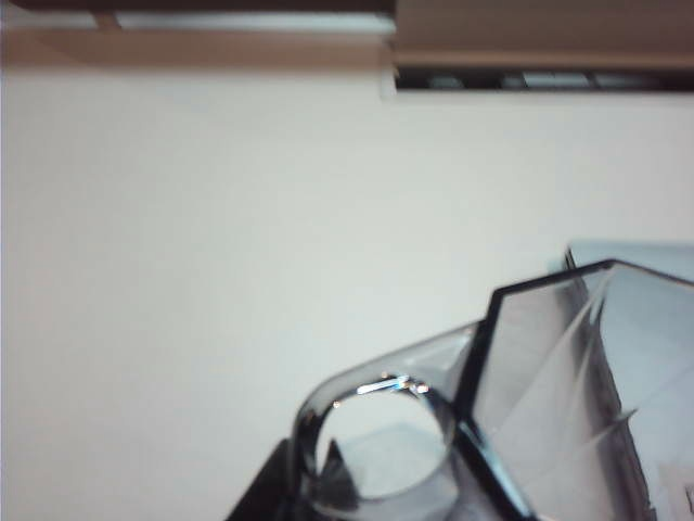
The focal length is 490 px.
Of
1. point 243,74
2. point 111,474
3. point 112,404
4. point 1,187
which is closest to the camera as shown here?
point 111,474

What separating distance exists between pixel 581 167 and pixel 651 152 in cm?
6.7

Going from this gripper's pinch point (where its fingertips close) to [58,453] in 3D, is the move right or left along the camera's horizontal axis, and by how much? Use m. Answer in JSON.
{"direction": "left", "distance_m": 0.124}

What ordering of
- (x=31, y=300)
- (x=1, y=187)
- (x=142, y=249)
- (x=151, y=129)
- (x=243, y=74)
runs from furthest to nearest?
(x=243, y=74), (x=151, y=129), (x=1, y=187), (x=142, y=249), (x=31, y=300)

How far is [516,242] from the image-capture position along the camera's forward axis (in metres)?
0.320

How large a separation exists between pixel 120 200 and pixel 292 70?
0.772 feet

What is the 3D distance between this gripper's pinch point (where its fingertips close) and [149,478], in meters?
0.152

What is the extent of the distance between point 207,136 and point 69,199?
0.116 m

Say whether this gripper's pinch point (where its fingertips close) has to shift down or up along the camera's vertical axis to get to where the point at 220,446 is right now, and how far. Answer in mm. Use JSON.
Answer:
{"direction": "down", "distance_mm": 45}

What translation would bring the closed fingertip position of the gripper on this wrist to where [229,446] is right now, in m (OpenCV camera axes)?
(-0.048, 0.045, 0.127)

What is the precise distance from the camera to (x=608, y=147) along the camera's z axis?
1.322 feet

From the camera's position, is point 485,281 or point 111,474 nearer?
point 111,474

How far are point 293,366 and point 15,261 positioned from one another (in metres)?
0.194

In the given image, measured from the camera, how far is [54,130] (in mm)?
413

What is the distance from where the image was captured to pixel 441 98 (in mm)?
460

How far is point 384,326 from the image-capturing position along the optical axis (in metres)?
0.271

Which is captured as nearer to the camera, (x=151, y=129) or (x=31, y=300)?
(x=31, y=300)

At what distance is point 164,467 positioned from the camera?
8.49 inches

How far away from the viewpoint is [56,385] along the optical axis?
0.801 ft

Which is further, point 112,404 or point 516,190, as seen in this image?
point 516,190

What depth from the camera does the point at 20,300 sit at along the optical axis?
0.283 m

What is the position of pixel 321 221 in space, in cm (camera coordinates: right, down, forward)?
(-2.4, -2.7, 33.3)

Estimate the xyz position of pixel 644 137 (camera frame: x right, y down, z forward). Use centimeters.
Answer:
(24.1, -10.4, 41.3)

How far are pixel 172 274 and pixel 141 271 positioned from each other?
0.020 metres

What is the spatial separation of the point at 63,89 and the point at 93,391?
351 millimetres

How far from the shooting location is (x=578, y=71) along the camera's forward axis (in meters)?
0.506

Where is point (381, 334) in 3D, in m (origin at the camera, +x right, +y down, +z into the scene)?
(0.014, 0.040, 0.267)
